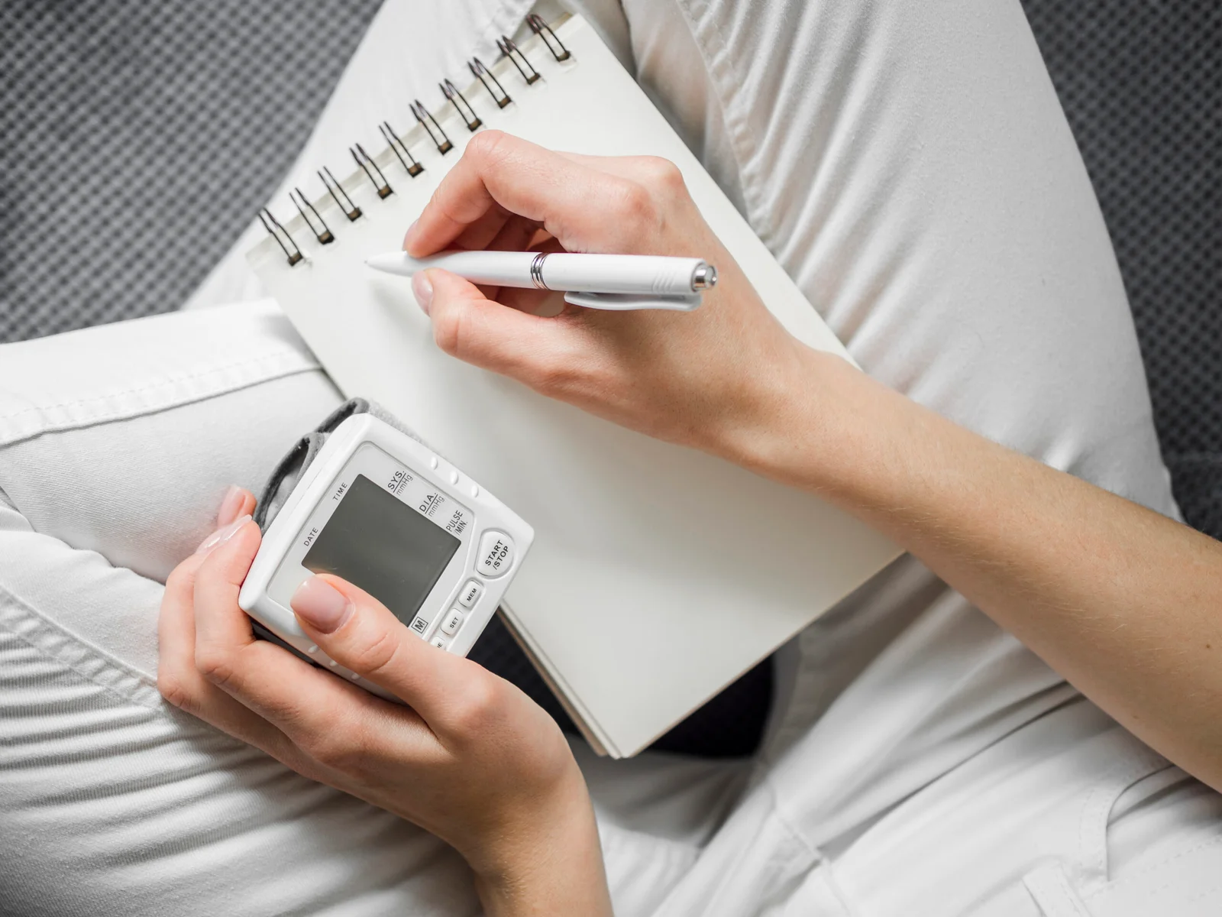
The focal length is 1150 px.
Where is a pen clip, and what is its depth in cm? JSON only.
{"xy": [633, 301], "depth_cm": 36.1}
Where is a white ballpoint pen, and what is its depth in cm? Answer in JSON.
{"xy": [573, 277], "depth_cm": 36.2}
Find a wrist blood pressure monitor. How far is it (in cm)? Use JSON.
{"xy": [380, 536], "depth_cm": 40.2}
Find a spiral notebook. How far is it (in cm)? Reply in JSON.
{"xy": [584, 481], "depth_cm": 44.0}
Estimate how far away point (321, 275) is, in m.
0.429
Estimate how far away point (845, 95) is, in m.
0.439
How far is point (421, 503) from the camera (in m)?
0.405
